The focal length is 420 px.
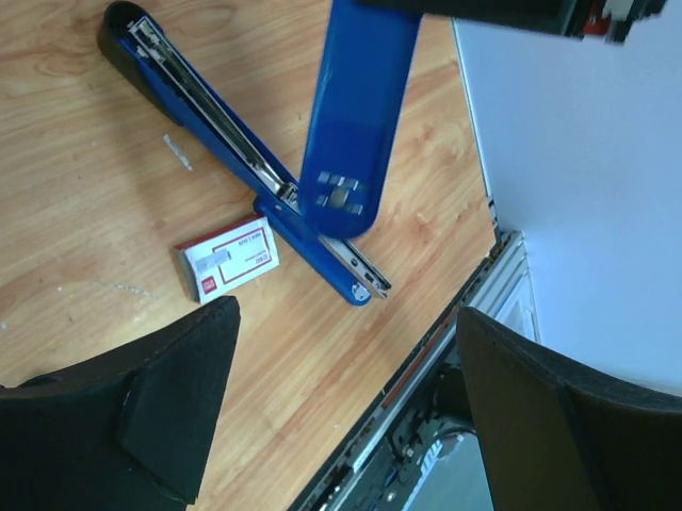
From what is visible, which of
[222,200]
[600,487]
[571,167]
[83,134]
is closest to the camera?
[600,487]

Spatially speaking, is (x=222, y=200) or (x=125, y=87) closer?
(x=125, y=87)

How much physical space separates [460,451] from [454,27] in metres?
0.561

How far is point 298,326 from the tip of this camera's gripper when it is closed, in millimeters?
207

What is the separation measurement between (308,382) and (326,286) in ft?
0.278

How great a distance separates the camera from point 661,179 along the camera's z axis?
52.7 cm

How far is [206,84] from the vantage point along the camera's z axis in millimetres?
247

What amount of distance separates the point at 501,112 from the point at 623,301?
1.175 ft

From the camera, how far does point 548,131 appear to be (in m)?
0.575

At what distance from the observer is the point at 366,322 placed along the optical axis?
1.351 feet

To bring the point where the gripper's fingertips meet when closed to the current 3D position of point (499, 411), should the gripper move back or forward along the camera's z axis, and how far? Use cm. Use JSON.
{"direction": "back", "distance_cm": 4.4}

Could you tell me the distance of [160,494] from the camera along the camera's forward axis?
9.1 centimetres

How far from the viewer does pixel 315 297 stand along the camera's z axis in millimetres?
360

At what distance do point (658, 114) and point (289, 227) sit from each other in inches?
18.67

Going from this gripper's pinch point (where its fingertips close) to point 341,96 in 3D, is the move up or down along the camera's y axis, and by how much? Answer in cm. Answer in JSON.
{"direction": "up", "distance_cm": 8.9}

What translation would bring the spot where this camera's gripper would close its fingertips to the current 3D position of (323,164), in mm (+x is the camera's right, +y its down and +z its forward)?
(-10, -62, 40)

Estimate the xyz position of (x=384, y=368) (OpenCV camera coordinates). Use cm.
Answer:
(3.9, 11.6, 44.0)

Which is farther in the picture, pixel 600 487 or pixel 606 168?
pixel 606 168

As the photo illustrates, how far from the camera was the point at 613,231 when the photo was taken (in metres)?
0.600

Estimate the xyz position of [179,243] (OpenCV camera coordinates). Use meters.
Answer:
(-0.109, -0.010, 0.269)

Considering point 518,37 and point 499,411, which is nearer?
point 499,411

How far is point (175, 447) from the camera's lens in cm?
9.8

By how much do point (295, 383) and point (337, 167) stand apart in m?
0.222

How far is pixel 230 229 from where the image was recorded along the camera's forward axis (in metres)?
0.284

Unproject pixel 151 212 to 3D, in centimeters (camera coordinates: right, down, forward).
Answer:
(-12.1, -2.9, 25.5)

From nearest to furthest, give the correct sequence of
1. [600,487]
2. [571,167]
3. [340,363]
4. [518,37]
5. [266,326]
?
[600,487], [266,326], [340,363], [518,37], [571,167]

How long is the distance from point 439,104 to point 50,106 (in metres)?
0.384
